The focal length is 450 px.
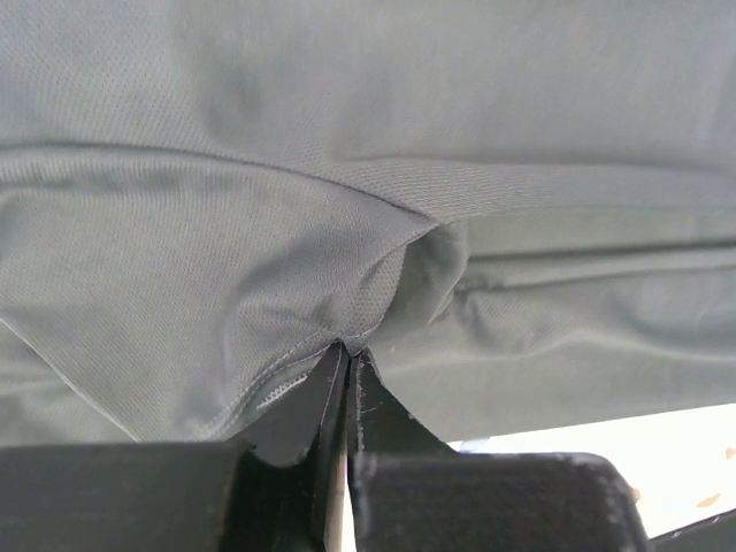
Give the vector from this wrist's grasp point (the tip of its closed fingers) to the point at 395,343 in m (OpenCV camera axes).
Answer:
(0.016, 0.002, 0.041)

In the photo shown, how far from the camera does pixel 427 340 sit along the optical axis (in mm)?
191

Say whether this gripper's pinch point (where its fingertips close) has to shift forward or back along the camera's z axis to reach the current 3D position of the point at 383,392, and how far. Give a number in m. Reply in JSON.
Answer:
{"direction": "back", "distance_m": 0.048}

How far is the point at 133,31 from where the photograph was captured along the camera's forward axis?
12.9 cm

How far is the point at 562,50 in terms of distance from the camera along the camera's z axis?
0.487ft

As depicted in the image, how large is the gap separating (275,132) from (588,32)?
0.358 feet

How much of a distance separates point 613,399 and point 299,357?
16.0cm

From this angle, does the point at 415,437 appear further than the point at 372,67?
No

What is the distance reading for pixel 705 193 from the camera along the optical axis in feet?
0.581

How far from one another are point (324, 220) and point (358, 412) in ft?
0.291

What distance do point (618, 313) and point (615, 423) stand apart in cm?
7.0

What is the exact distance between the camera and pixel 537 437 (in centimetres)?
22.8

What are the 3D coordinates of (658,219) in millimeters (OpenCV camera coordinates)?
(116, -25, 182)

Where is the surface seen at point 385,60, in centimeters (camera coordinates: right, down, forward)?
(0.3, -7.1, 14.4)

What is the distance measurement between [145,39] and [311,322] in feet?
0.343

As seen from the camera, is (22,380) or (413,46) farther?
(22,380)

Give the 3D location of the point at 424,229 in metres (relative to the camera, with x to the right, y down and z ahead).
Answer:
(0.018, -0.018, 0.162)

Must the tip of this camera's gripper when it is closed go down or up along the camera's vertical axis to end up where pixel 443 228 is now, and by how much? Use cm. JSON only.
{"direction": "up", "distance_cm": 4.4}

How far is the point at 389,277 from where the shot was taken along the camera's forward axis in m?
0.165

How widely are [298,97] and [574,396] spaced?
184 millimetres

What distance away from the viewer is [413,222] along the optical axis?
0.531 ft

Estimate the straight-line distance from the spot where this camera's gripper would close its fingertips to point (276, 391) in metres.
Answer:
0.043

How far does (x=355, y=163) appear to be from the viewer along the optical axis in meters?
0.157

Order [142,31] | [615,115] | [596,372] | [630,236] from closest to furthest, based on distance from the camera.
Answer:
[142,31] < [615,115] < [630,236] < [596,372]

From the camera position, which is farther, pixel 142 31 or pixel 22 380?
pixel 22 380

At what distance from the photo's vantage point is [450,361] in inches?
7.83

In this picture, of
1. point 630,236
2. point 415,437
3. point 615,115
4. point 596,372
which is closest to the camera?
point 415,437
